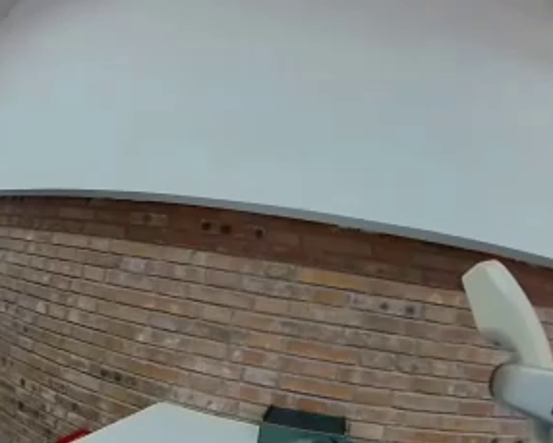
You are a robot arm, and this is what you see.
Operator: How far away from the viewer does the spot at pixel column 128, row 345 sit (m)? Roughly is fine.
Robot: It's 0.98 metres away.
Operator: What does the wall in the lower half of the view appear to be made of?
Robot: Brown and tan bricks.
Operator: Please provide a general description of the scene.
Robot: A large, plain, pale surface fills the upper part of the view, above a wall with courses of brown and tan brick. A cream-coloured piece attached to a grey part extends in from the right. Along the bottom edge, a white surface, a dark green and black object and a small bit of red are partly visible.
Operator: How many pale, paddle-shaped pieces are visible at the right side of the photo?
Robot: There is one pale, paddle-shaped piece at the right side.
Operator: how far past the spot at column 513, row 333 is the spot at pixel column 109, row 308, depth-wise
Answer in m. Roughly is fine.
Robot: The spot at pixel column 109, row 308 sits 0.91 metres further back.
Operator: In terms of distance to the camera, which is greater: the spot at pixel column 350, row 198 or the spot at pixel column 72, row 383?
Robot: the spot at pixel column 72, row 383
